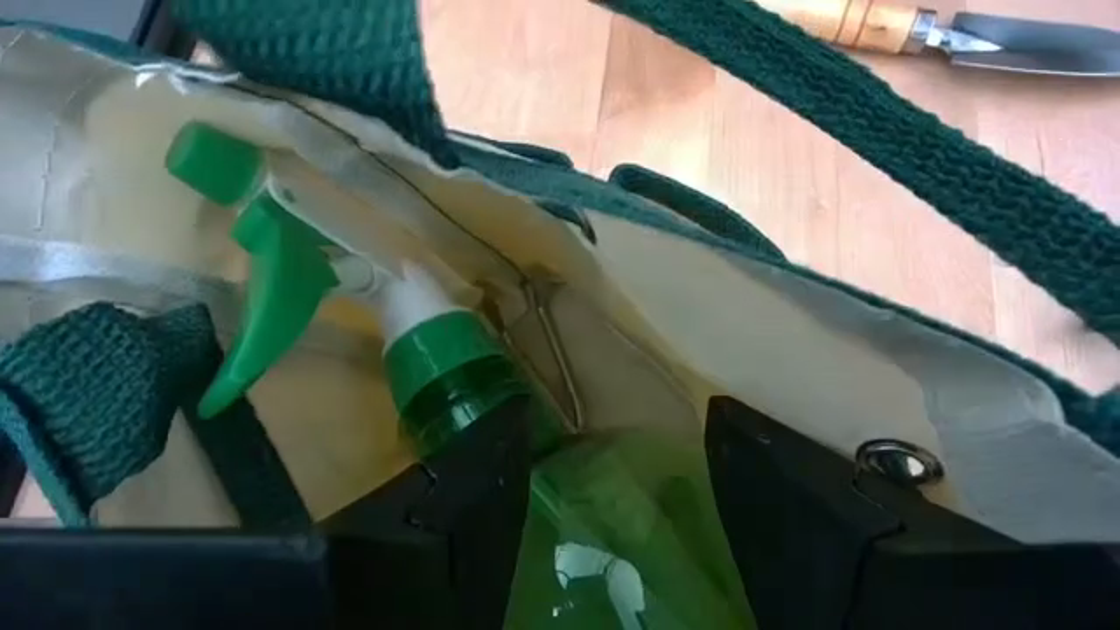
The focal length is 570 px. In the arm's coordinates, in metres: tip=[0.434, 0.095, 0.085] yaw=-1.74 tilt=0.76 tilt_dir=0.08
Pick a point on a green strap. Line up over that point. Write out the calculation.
Green strap: pixel (102, 370)
Spot straight below the gripper: (658, 475)
Offset right in the image ≈ -0.069 m
Offset up in the image ≈ 0.001 m
Image right, in the arm's axes = (cos(yaw), sin(yaw)) = (cos(-1.74), sin(-1.74)) = (-0.168, -0.986)
Image up, in the arm's axes = (-sin(yaw), cos(yaw)) = (0.986, -0.168)
Move = offset right × image right + offset up × image up = -0.069 × (-0.168, -0.986) + 0.001 × (0.986, -0.168) = (0.013, 0.068) m
Goal = tip + move = (0.434, 0.095) + (0.013, 0.068) = (0.447, 0.163) m
Length of the move = √(0.013² + 0.068²) = 0.069 m
Already lined up (within 0.02 m)? 0.069 ≥ 0.02, so no
